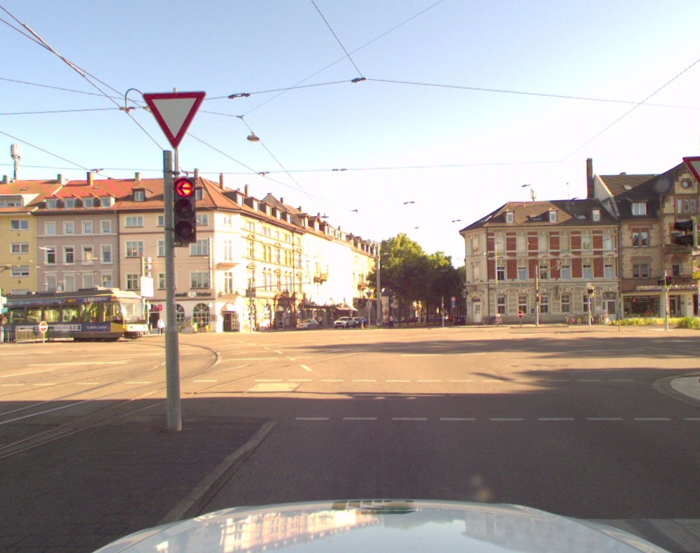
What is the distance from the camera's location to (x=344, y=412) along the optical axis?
24.0 ft

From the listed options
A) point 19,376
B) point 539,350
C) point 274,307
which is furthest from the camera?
point 274,307

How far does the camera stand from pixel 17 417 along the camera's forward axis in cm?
743

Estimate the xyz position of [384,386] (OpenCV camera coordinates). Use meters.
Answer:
(0.68, 2.15, 9.70)

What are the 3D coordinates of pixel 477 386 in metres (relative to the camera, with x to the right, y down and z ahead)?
(2.50, 2.14, 9.58)

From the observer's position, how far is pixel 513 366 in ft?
42.6

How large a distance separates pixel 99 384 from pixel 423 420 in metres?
7.65

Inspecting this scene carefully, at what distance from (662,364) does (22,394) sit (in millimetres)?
14987

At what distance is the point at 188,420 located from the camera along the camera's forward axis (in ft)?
22.3

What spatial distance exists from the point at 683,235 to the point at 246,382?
8884 mm

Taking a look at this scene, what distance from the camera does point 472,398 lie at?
8388 millimetres

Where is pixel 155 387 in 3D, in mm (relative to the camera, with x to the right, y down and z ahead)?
(-3936, 2245, 10137)

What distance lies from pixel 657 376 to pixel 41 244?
65.5m

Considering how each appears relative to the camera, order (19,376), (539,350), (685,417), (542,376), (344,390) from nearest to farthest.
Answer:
1. (685,417)
2. (344,390)
3. (542,376)
4. (19,376)
5. (539,350)

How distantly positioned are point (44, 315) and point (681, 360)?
36.2m

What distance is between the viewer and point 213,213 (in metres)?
59.3

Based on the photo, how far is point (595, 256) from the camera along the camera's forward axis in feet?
186

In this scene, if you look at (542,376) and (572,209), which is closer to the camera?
(542,376)

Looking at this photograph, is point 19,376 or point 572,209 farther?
point 572,209

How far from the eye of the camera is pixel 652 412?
7070mm

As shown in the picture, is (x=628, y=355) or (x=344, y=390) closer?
(x=344, y=390)

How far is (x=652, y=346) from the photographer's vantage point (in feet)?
58.7

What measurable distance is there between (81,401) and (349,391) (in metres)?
4.66
